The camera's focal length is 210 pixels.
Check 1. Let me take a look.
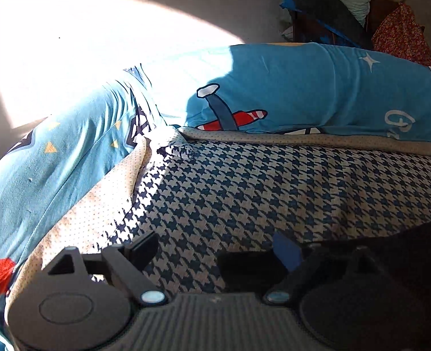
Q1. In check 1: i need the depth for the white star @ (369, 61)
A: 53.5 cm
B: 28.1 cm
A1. B

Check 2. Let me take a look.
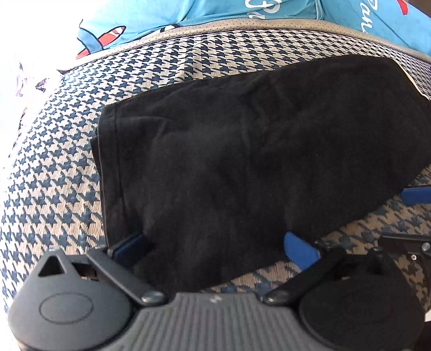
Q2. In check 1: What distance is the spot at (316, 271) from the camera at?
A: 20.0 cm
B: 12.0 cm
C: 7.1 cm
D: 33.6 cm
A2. C

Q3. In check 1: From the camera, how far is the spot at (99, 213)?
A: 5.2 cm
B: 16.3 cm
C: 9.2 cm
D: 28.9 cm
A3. D

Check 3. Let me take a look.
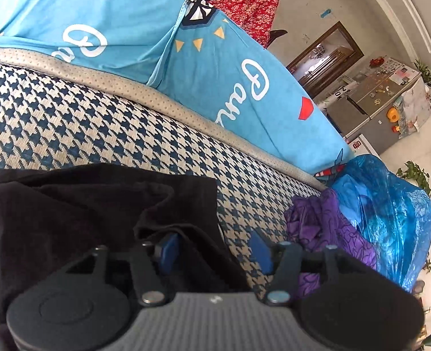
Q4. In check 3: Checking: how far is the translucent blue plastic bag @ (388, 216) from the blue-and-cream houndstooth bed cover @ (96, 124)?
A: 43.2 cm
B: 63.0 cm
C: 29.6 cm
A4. B

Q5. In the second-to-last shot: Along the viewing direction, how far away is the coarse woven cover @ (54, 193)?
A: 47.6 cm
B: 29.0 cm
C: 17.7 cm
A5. C

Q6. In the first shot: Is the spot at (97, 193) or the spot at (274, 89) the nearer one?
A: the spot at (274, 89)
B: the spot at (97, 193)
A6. B

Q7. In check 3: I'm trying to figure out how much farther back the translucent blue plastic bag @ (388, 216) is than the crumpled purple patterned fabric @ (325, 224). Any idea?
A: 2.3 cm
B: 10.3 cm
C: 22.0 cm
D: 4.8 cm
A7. B

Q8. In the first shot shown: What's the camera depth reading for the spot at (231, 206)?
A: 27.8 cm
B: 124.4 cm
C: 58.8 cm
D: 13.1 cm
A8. A

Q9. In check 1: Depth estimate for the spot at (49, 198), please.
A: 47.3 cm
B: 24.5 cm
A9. B

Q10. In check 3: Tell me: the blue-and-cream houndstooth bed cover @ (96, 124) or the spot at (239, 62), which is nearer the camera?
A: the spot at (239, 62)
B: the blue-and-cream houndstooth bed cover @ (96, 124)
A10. B

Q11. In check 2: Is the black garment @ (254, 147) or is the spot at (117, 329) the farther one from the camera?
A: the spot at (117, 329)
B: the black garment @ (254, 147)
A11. B

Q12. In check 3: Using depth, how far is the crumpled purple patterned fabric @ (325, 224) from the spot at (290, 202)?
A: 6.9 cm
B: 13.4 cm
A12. B

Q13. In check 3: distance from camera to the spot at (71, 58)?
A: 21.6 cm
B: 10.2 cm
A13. A

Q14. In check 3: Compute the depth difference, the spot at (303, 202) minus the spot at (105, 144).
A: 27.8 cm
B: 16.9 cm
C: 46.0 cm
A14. B

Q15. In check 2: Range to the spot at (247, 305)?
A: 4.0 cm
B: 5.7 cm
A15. B

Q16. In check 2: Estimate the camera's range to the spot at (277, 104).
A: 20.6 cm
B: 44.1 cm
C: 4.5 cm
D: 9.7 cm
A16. A

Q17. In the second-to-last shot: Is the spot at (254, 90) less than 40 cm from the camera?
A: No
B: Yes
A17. B

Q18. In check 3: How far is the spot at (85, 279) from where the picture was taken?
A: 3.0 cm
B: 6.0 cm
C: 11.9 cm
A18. B

